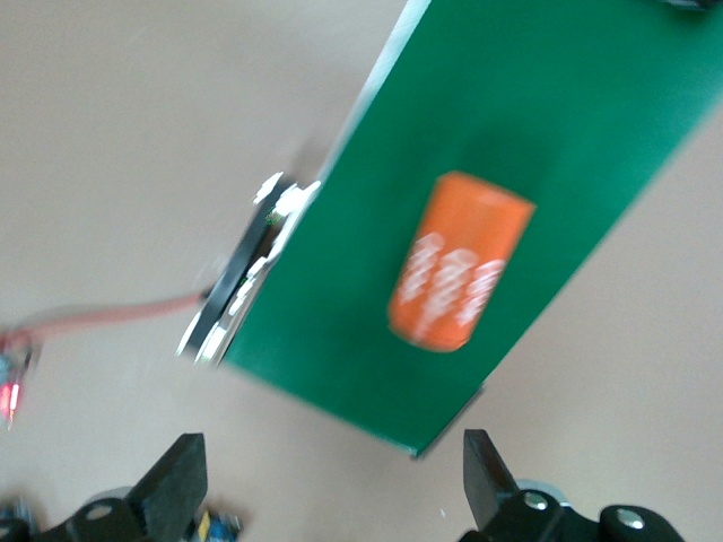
1. If we only count the gripper's forward direction, how far is the orange cylinder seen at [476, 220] from the fingertips, in centimeters?
3.5 centimetres.
2. Gripper needs to go left or right to reach the orange cylinder?
Right.
3. Point the gripper at the orange cylinder: going by the camera picture, up or down?
Up.
